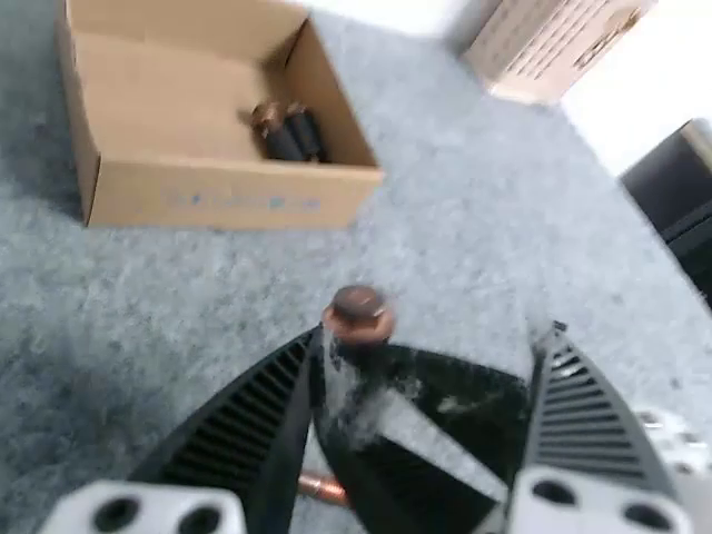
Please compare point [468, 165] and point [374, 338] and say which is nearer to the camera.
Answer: In the comparison between point [468, 165] and point [374, 338], the closer to the camera is point [374, 338].
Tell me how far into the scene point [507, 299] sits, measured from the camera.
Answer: The distance from the camera to point [507, 299] is 364 mm.
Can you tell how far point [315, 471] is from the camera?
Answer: Point [315, 471] has a depth from the camera of 226 mm.
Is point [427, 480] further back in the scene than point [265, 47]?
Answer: no
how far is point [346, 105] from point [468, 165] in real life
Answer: From point [468, 165] to point [346, 105] it is 165 mm.
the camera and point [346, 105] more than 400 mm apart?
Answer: no
